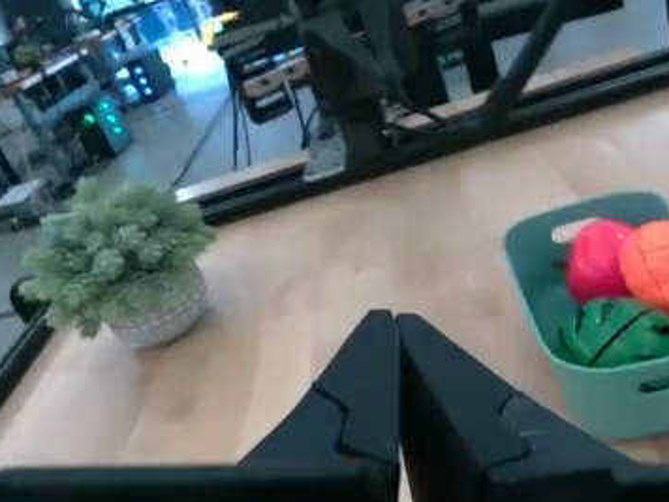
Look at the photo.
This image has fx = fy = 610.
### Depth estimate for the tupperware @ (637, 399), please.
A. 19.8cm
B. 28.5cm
B.

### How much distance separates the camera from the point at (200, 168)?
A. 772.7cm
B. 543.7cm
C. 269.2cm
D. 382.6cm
D.

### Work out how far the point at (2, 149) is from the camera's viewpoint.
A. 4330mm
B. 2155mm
A.

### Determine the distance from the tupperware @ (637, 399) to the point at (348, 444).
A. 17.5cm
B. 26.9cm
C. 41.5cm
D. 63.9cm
B.

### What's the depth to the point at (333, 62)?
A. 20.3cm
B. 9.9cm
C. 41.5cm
C.

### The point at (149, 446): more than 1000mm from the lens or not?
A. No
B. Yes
A.

